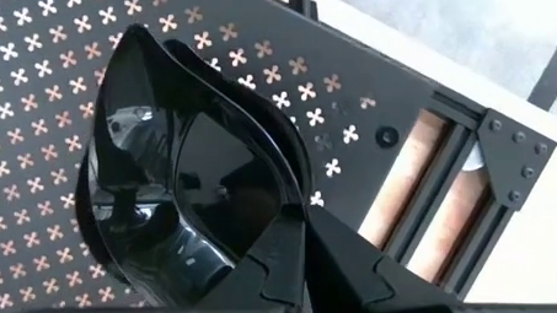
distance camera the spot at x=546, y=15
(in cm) Relative to the camera, the spot at x=546, y=15 sits at a depth of 109.2 cm.
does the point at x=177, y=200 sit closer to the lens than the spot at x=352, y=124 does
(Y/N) Y
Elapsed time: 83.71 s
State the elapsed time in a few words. 83.71 s
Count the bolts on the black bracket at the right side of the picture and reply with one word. Five
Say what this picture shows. A glossy black curved object and dark gripper parts are seen over a dark grey panel with small cross-shaped holes, next to a black frame.
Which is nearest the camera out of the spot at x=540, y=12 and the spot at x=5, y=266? Comparing how far the spot at x=540, y=12 and the spot at x=5, y=266 are from the camera, the nearer is the spot at x=5, y=266.
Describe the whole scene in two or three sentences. A shiny black curved form and matte black gripper parts fill the middle and bottom of the view, in front of a dark grey panel patterned with cross-shaped cutouts. On the right, black frame bars meet at a bolted bracket, with a brownish surface showing between them. The areas at the upper right and lower right are pale and bright.
